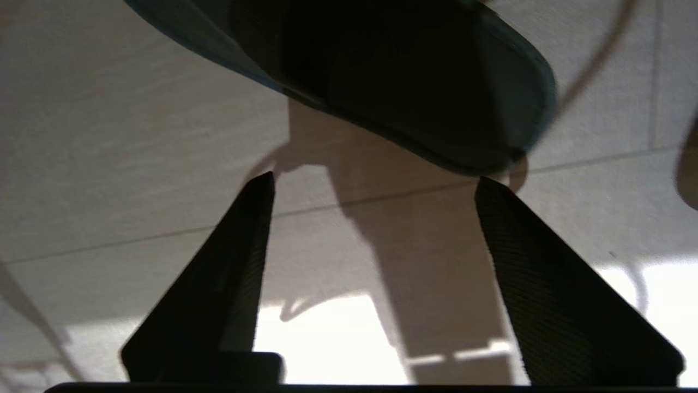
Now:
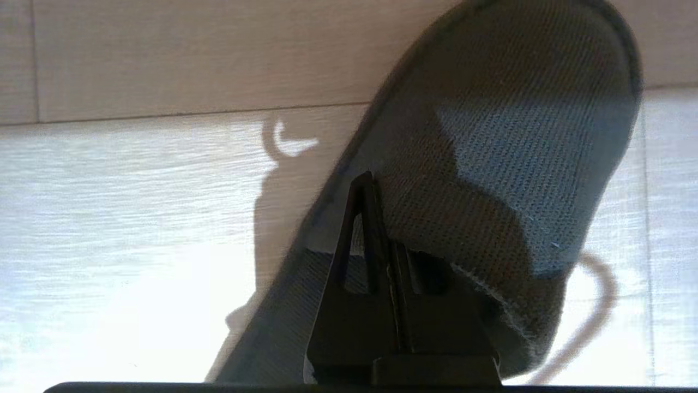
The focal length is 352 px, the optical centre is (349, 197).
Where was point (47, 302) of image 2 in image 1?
[137, 103]
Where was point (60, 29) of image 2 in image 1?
out of view
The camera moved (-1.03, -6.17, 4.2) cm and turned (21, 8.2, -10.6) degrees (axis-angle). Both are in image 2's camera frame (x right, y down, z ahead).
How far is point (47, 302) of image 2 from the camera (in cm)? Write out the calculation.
Match in image 1: (137, 103)
Lens distortion: small
Corrected for the turn = (137, 103) rotated by (-21, -8.2, 10.6) degrees = (86, 187)
Parallax in y = 187 − 302 = -115 px
Pixels from centre = 187 − 197 = -10 px
Depth = (focal length × move down − pixels from centre × move ahead) / parallax = (352 × (-6.17) − (-10) × 4.2) / (-115) = (-2171.84 − (-42)) / (-115) = -2129.84 / (-115) = 18.5 cm
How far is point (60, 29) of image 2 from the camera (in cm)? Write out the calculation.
Match in image 1: out of view, so can't triangulate
Depth ≈ 17.5 cm
